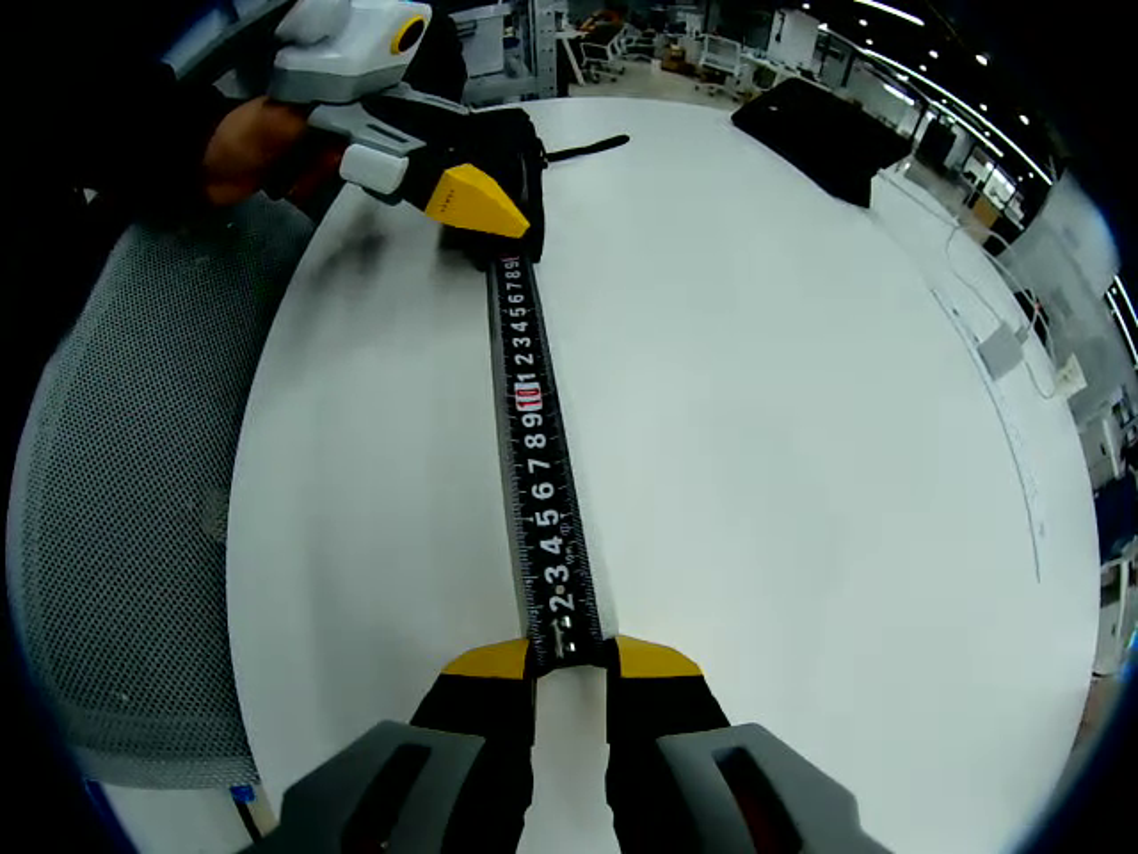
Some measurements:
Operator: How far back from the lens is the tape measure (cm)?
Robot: About 11.9 centimeters
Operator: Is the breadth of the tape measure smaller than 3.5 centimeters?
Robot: Yes
